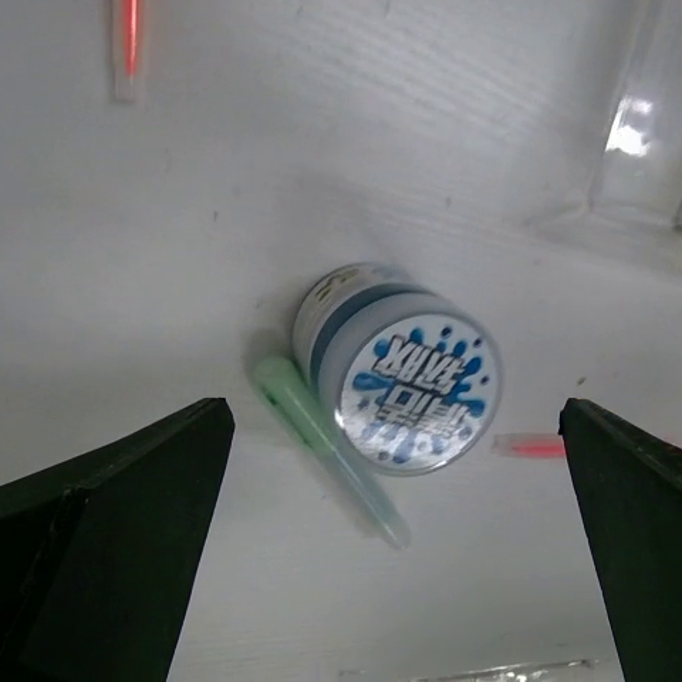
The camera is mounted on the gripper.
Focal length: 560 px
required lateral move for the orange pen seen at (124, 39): left
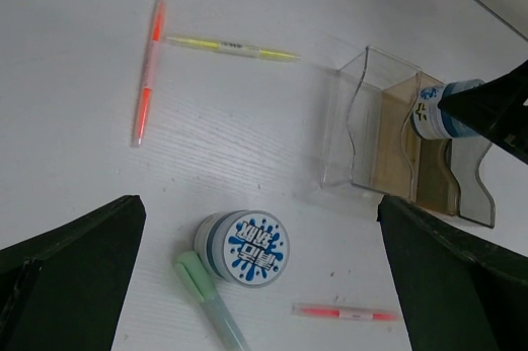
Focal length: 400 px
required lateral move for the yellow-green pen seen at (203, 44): left
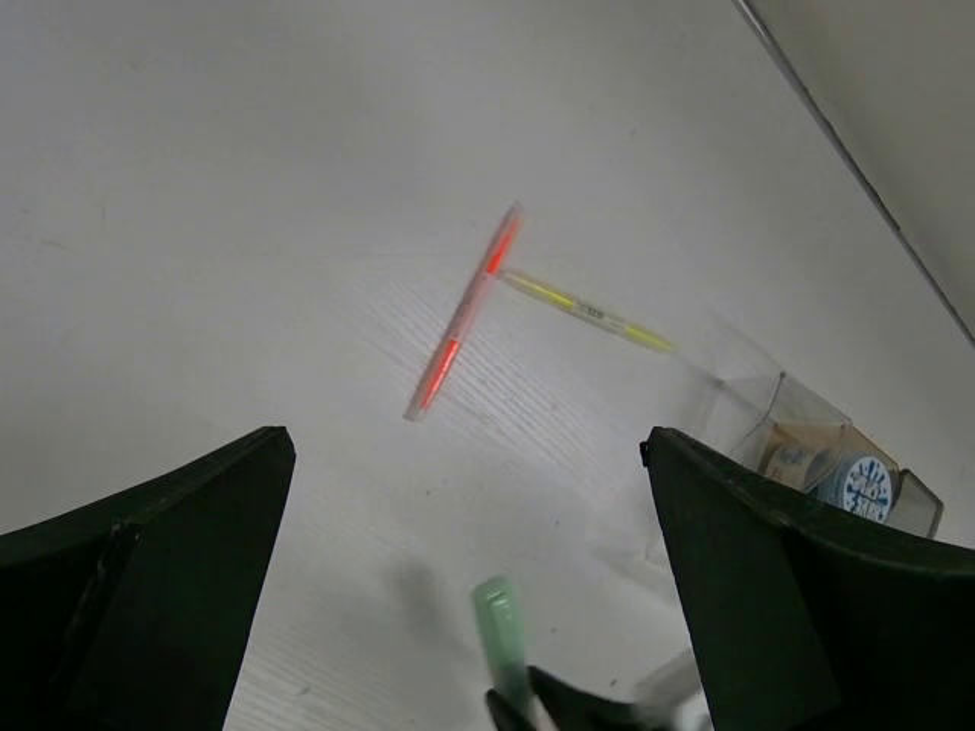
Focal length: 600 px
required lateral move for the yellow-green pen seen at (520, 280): right
